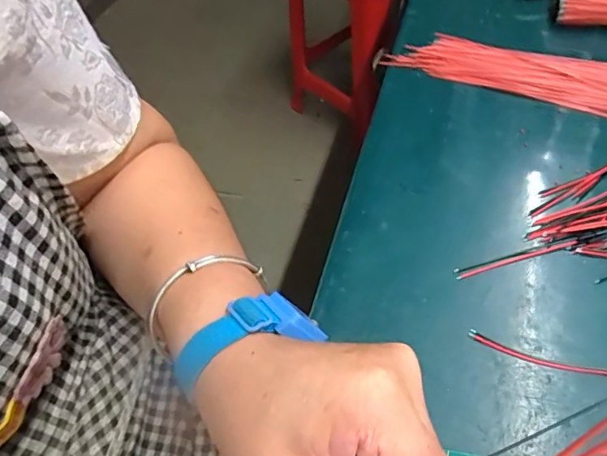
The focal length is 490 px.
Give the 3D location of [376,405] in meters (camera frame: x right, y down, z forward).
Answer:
(0.025, 0.059, 0.157)

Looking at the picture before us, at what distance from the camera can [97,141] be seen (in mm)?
297

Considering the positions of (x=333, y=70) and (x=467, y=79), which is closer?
(x=467, y=79)

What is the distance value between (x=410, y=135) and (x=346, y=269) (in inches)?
5.28

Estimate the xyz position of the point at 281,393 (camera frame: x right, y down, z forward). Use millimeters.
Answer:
(-6, 59, 172)

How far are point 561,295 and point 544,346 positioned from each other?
39mm

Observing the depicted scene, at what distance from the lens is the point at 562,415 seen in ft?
0.753

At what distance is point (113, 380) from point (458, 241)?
0.767ft

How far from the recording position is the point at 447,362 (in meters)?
0.253

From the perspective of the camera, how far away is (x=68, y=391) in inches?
11.78

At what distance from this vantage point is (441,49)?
1.386ft

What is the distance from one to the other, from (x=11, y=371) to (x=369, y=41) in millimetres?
1197

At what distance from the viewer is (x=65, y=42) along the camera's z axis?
0.873 ft

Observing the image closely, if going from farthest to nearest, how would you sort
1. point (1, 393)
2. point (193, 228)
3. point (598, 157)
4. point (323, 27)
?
point (323, 27) > point (598, 157) > point (193, 228) > point (1, 393)

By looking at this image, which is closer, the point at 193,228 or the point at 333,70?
the point at 193,228

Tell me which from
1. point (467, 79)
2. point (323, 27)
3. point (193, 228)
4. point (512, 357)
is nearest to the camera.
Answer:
point (512, 357)

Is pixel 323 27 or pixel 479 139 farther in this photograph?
pixel 323 27

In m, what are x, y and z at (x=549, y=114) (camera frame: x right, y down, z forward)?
(0.202, -0.093, 0.376)

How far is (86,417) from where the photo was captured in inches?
11.56

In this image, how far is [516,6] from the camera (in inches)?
19.50

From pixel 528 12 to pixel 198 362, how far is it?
18.65 inches

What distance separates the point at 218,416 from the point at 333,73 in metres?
1.590

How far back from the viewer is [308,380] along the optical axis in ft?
0.558
